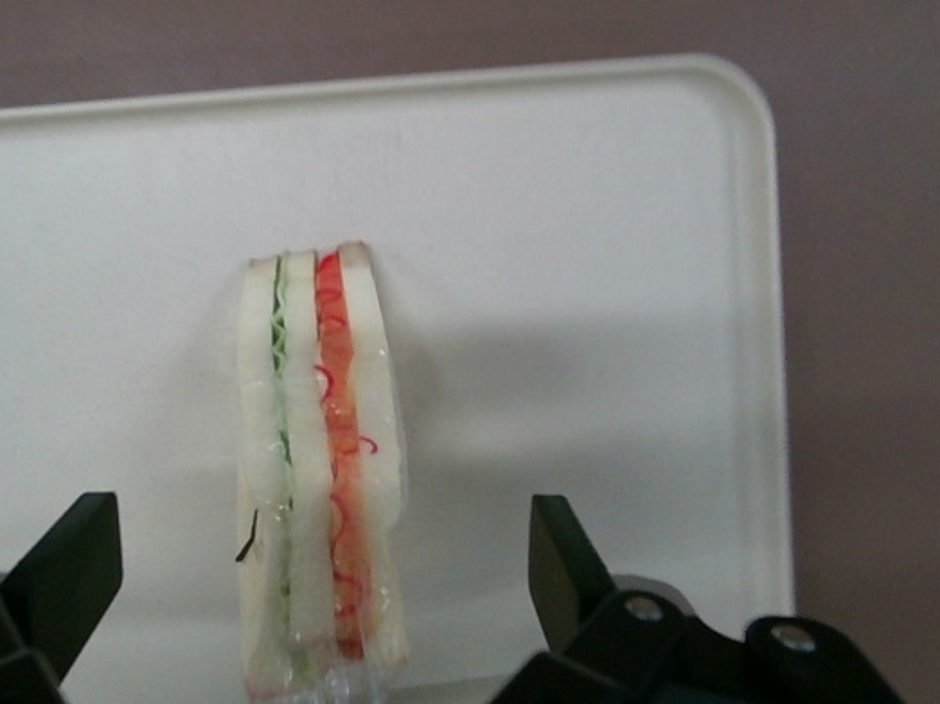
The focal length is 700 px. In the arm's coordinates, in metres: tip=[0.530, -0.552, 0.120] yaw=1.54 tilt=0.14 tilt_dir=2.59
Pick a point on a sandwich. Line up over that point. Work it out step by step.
Sandwich: pixel (322, 462)
Going straight down, the gripper lands at: (330, 443)
Offset right in the picture ≈ -0.003 m
Offset up in the picture ≈ -0.005 m
Picture right, in the arm's axes = (cos(yaw), sin(yaw)) = (cos(1.54), sin(1.54)) = (0.031, 1.000)
Picture up, in the arm's axes = (-sin(yaw), cos(yaw)) = (-1.000, 0.031)
Move = offset right × picture right + offset up × picture up = -0.003 × (0.031, 1.000) + (-0.005) × (-1.000, 0.031) = (0.005, -0.003) m
Goal = tip + move = (0.530, -0.552) + (0.005, -0.003) = (0.535, -0.555) m
Distance to move = √(0.005² + (-0.003)²) = 0.006 m
Lined up before moving (within 0.02 m)? 0.006 < 0.02, so yes
